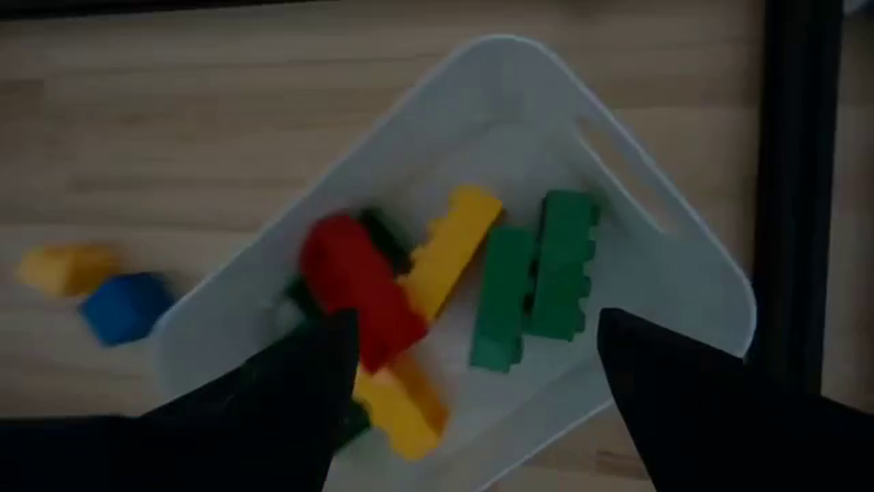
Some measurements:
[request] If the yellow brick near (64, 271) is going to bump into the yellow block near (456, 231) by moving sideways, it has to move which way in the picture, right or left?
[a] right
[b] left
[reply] [a] right
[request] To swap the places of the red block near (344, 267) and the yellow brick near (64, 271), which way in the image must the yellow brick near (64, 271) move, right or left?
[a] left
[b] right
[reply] [b] right
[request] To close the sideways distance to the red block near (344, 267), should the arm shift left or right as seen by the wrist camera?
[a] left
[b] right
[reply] [a] left
